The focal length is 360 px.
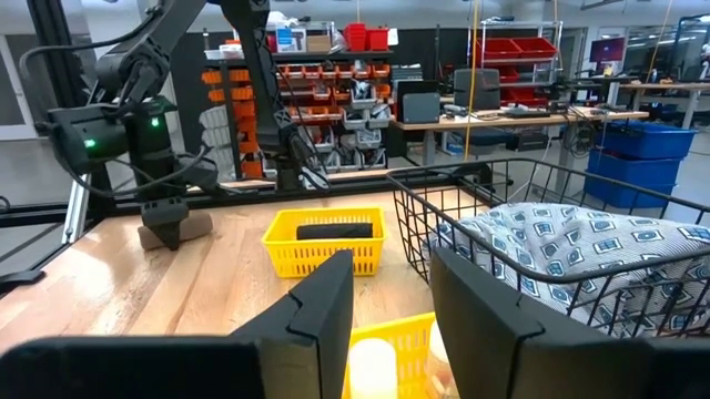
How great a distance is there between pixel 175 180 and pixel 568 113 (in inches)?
107.79

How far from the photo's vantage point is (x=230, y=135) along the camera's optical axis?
2565 millimetres

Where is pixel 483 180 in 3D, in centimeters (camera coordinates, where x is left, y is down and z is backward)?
(-27.9, -4.7, -78.9)

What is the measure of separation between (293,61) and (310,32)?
252 millimetres

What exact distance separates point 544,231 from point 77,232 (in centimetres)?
70.4

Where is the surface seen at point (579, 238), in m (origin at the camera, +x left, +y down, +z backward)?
(-0.205, 0.034, -0.327)

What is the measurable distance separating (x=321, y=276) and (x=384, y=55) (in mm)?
2262

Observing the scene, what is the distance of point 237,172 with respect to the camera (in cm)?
262.5

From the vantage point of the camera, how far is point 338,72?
7.038 feet

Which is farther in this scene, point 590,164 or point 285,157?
point 590,164

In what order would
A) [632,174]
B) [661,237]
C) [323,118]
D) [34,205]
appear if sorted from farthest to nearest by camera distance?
[632,174]
[323,118]
[34,205]
[661,237]

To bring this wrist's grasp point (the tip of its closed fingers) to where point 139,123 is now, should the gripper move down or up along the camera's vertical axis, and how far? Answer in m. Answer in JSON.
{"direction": "up", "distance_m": 0.119}

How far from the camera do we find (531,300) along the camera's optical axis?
2.80 inches

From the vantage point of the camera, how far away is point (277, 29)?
84.89 inches

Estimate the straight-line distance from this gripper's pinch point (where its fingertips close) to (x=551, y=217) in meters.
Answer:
0.326

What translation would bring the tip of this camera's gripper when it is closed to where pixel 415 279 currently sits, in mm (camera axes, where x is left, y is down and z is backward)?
(-62, 77, -330)

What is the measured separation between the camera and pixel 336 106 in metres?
2.237

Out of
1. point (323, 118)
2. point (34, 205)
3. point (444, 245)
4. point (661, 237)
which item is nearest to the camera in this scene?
point (661, 237)

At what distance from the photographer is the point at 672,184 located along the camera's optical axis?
2591 mm

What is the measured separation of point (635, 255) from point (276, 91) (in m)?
0.587

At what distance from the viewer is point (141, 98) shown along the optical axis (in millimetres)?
443

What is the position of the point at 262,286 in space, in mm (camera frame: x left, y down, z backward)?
(116, 105, -444)

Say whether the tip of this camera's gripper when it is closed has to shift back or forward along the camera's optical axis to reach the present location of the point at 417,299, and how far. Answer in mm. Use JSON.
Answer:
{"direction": "forward", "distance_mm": 287}

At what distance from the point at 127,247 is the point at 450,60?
159.27 inches

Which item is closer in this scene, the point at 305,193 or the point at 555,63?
the point at 305,193

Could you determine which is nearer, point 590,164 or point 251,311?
point 251,311

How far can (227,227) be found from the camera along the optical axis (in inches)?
24.85
